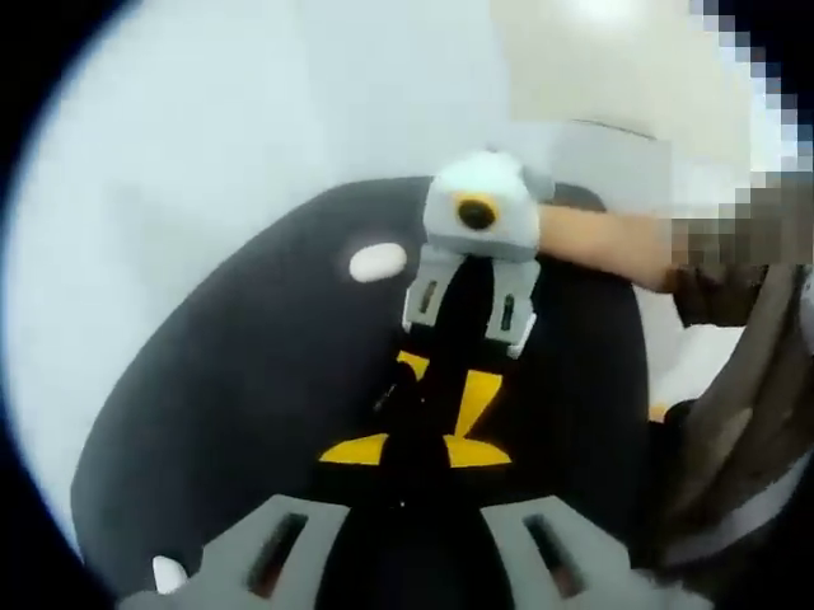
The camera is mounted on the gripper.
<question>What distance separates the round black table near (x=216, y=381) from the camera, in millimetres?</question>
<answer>about 222 millimetres</answer>
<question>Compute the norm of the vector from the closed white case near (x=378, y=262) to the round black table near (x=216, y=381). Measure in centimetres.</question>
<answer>about 22.1 centimetres</answer>
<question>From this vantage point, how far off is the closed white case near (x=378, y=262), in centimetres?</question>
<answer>about 28.1 centimetres</answer>
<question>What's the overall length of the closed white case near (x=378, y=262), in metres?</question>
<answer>about 0.064 metres</answer>
